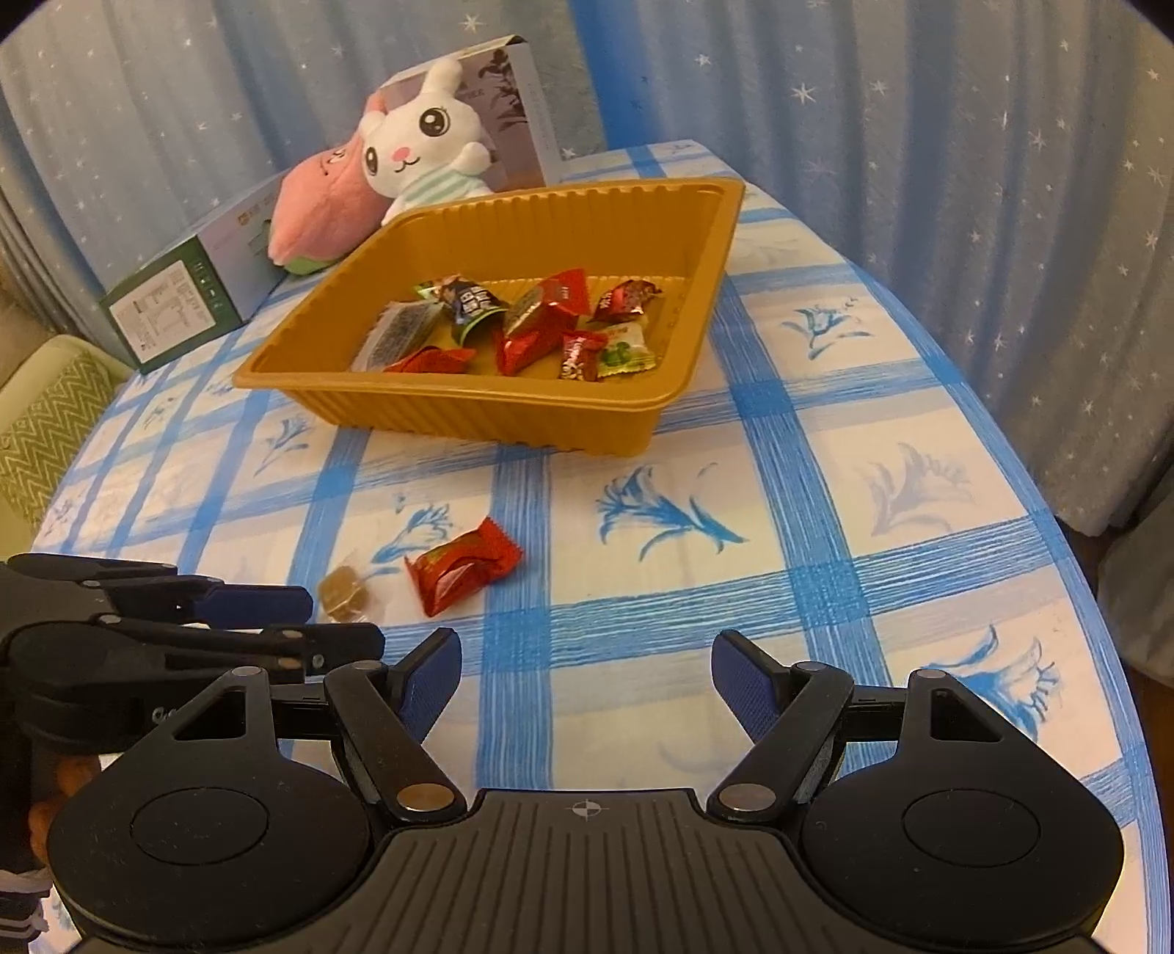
In image terms, the vertical direction the red sweet at <458, 568> must move to reach the white bunny plush at <422, 153> is up.
the white bunny plush at <422, 153> is the destination; in depth from the camera, the red sweet at <458, 568> goes farther
Pushing the pink plush at <328, 207> to the red sweet at <458, 568> moves it, in depth from the camera, closer
The pink plush at <328, 207> is the target; the vertical direction the red sweet at <458, 568> needs to travel in the image is up.
